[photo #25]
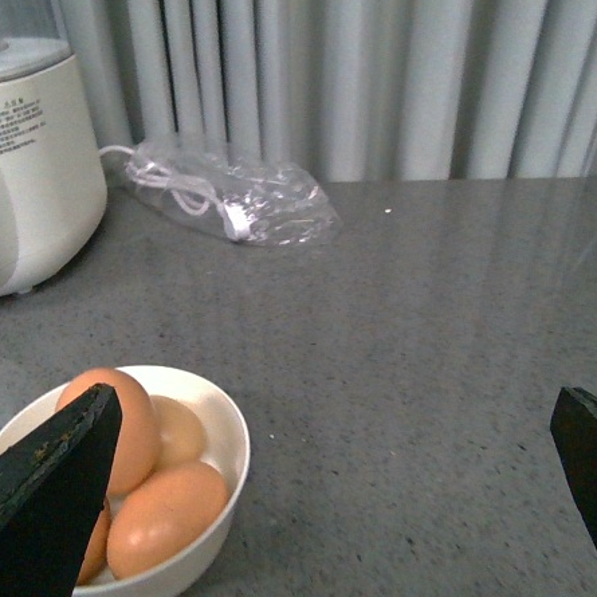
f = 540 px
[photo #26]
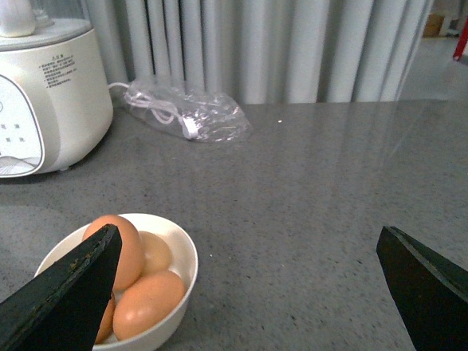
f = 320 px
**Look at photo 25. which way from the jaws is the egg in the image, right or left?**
left

